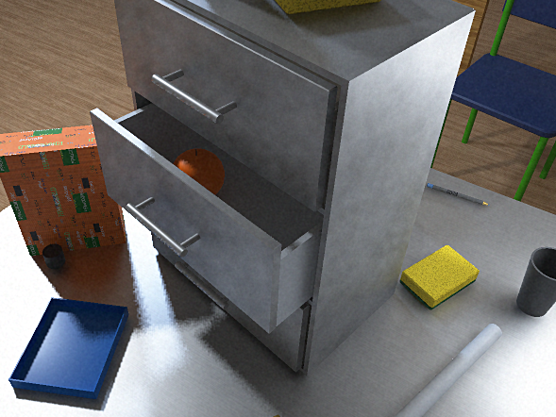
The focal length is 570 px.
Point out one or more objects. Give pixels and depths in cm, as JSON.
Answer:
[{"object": "cylinder", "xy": [54, 256], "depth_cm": 94.2}, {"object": "pen", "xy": [457, 194], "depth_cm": 112.8}, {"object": "cup", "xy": [541, 286], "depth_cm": 87.3}, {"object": "tray", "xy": [70, 348], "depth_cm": 84.6}]

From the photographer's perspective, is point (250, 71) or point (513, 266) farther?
point (513, 266)

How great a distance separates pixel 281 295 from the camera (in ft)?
2.157

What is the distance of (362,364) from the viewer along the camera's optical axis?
85.1cm

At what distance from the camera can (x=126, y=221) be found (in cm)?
104.6

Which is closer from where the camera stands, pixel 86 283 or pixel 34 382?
pixel 34 382

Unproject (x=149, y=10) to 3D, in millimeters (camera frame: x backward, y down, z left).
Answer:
(-642, -223, 145)

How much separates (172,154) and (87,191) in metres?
0.153

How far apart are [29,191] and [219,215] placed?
0.412 meters

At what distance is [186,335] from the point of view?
875mm

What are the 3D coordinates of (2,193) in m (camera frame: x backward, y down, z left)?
(-2.337, -0.060, 1.131)

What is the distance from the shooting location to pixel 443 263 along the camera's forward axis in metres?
0.966

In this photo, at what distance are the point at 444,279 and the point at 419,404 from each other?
23.2cm

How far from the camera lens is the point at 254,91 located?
579 millimetres

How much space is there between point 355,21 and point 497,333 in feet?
1.782

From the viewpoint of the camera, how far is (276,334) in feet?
2.663

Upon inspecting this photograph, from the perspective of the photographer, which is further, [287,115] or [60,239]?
[60,239]

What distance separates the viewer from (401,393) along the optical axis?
82.0cm
